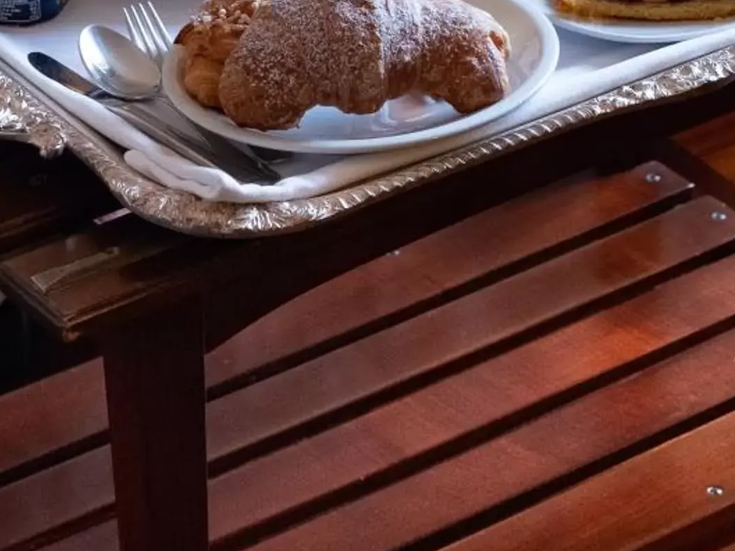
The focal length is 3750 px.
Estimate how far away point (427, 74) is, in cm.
189.7
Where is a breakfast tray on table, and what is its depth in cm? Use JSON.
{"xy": [576, 75], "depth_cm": 195.1}
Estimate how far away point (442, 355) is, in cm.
221.3
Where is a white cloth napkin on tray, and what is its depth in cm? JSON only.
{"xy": [578, 73], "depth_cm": 195.3}
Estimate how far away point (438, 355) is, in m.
2.215
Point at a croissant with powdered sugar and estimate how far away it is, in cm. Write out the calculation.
Pixel: (360, 48)
Edges: (224, 62), (505, 37)
Apparent size = √((505 - 224)² + (62 - 37)²) = 282 px
Actual size ≈ 14.2 cm
Depth = focal length · actual size / apparent size = 3750 · 14.2 / 282 = 188.8 cm
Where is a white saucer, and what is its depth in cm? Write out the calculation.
Pixel: (408, 110)
Edges: (208, 131), (558, 48)
Apparent size = √((558 - 208)² + (131 - 48)²) = 360 px
Actual size ≈ 18.4 cm
Depth = focal length · actual size / apparent size = 3750 · 18.4 / 360 = 191.7 cm
